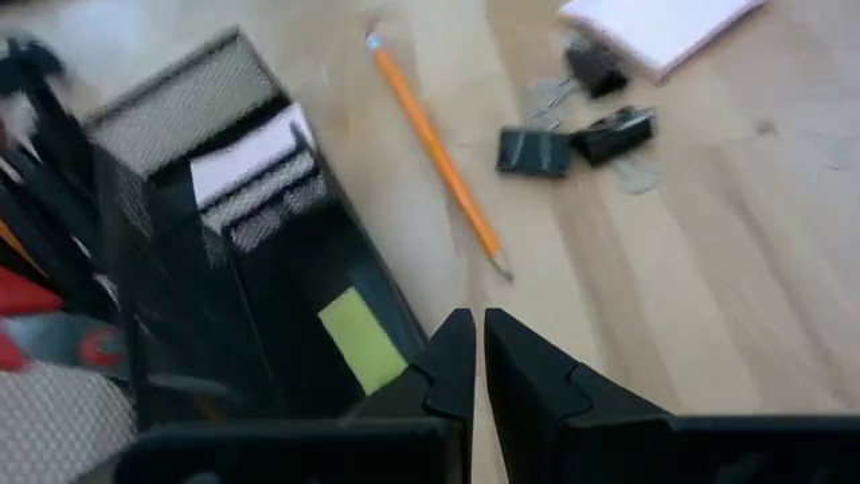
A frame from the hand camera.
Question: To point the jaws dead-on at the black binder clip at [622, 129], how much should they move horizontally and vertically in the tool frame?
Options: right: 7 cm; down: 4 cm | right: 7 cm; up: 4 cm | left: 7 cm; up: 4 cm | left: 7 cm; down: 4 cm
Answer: right: 7 cm; up: 4 cm

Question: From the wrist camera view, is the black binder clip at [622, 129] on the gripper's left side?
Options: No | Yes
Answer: No

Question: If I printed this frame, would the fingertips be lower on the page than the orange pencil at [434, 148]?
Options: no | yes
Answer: yes

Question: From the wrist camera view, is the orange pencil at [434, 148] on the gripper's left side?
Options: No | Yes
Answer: Yes

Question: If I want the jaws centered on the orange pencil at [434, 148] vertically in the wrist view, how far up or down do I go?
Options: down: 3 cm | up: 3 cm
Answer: up: 3 cm

